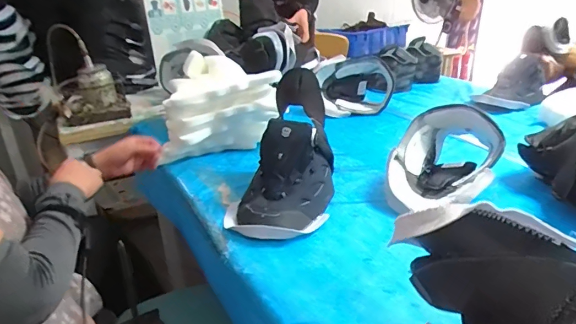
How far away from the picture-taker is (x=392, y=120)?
1.261 metres

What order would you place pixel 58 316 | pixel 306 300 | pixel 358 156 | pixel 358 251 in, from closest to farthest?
pixel 306 300 < pixel 358 251 < pixel 58 316 < pixel 358 156

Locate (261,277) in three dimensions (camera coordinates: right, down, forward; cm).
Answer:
(-4.0, 17.7, 65.1)

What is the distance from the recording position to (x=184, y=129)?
1050 millimetres

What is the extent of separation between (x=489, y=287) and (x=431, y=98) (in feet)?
3.771

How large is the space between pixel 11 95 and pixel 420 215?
82.82 inches

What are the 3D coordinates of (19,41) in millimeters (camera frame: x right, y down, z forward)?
(-987, -443, 1562)

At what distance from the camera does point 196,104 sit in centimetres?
103.6

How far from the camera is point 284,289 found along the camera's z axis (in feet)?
2.030

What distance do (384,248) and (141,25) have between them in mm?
1245

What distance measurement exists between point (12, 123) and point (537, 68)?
212.3 cm

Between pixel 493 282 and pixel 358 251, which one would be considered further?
pixel 358 251

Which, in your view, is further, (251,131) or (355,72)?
(355,72)

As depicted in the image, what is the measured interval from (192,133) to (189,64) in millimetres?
244

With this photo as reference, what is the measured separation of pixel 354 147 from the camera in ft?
3.659

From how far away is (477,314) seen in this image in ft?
1.322

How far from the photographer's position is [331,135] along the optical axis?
1.170 meters

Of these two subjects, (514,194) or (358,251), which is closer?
(358,251)

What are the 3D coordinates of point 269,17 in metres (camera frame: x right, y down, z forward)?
(-0.078, -0.611, 1.794)

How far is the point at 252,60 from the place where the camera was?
150.5cm

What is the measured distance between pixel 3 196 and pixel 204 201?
346 millimetres

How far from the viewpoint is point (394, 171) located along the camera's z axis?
0.820 m

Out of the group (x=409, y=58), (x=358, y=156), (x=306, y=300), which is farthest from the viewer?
(x=409, y=58)
